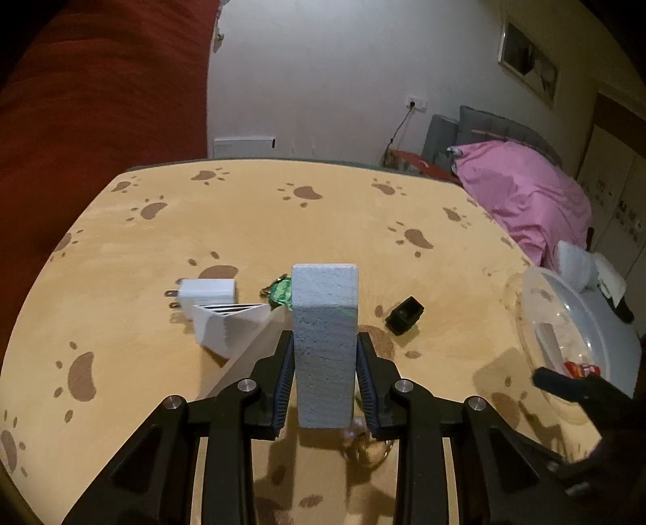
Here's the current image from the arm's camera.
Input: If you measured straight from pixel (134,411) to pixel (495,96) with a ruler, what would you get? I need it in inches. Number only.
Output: 98.6
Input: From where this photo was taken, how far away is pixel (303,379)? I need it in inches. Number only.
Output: 4.3
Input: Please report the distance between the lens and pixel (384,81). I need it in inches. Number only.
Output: 49.1
